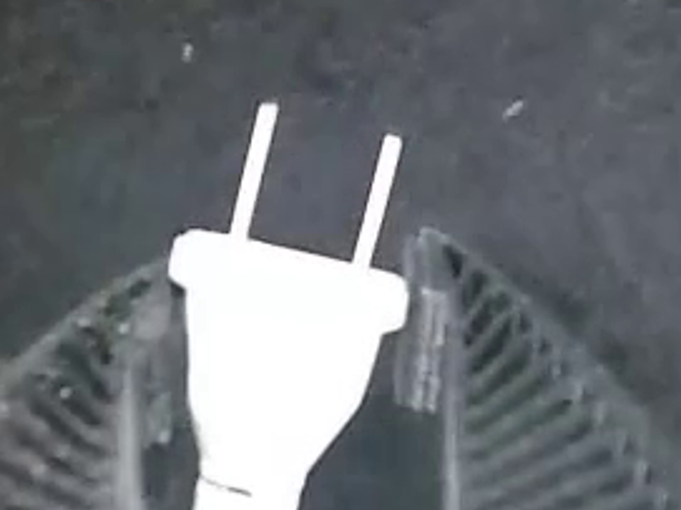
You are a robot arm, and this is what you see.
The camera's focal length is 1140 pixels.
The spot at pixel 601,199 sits 14.9 centimetres from the camera.
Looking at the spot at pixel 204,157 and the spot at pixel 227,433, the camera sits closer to the spot at pixel 227,433.
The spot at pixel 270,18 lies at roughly 14.3 centimetres from the camera.
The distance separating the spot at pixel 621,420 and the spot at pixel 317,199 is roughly 5.7 centimetres.
